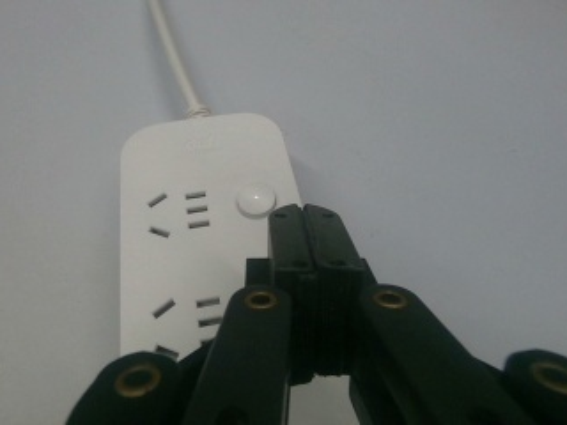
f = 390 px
If I'm looking through this camera, how far away is the spot at x=518, y=179? Use cm. From the lens, the spot at x=518, y=179 is about 19.8cm away.
Need depth of the spot at x=73, y=323 from the camera. Use cm. The z-distance from the camera to the spot at x=73, y=323 is 14.5cm.
Of the two, the spot at x=342, y=156 and the spot at x=84, y=347, which is closest to the camera? Of the spot at x=342, y=156 and the spot at x=84, y=347, the one in front from the camera's view is the spot at x=84, y=347.
What distance is the spot at x=440, y=245 from the camera at? Use cm. The camera sees the spot at x=440, y=245 at a depth of 17.6cm.
Range to the spot at x=124, y=39? Use cm. The range from the camera to the spot at x=124, y=39 is 22.8cm.
the depth at the spot at x=46, y=307? Use cm. From the lens, the spot at x=46, y=307 is about 14.7cm away.
